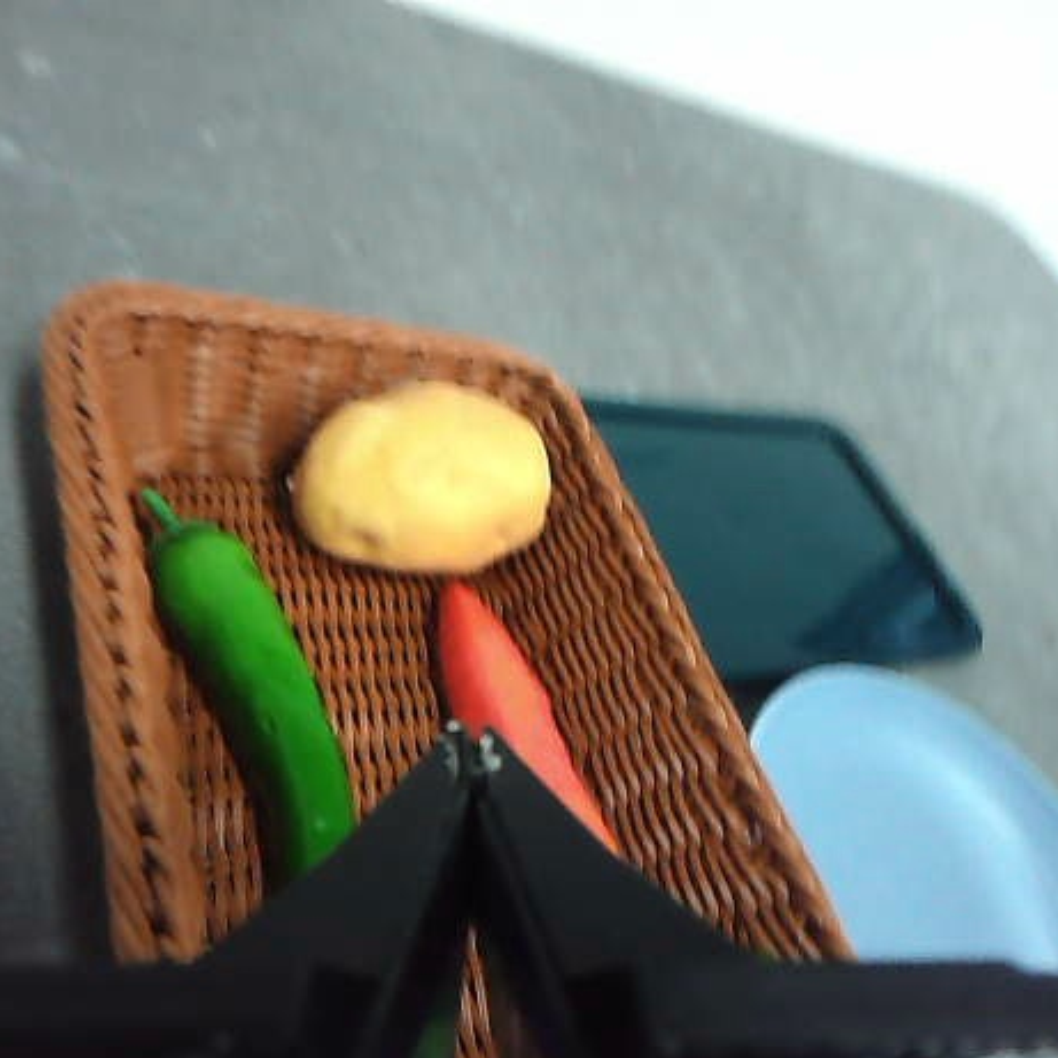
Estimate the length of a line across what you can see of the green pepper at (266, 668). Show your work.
Actual span ≈ 3.0 cm
Opposite edges: (205, 692), (303, 655)
Span in pixels = √((303 − 205)² + (692 − 655)²) = 105 px
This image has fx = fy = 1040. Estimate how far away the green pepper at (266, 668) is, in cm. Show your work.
Distance from the camera = focal length × actual span ÷ span in pixels = 1040 × 3.0 ÷ 105 = 29.7 cm
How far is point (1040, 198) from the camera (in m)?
1.06
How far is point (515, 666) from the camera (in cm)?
33.9
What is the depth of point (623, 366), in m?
0.55
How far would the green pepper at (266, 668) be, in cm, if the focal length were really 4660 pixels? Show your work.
Distance from the camera = focal length × actual span ÷ span in pixels = 4660 × 3.0 ÷ 105 = 133.1 cm
